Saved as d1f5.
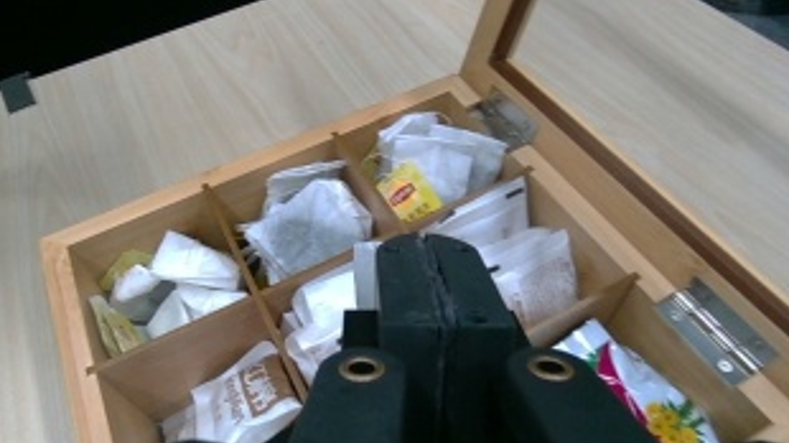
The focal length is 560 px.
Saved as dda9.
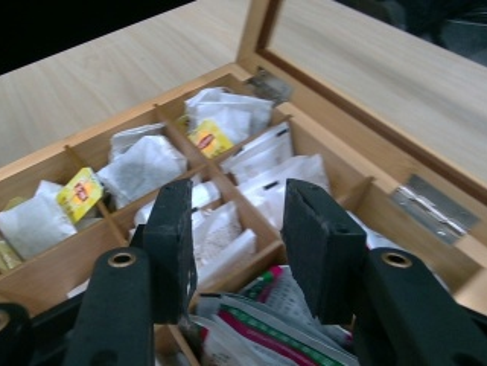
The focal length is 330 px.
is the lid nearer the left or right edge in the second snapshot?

right

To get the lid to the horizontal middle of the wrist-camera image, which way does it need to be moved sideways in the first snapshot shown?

left

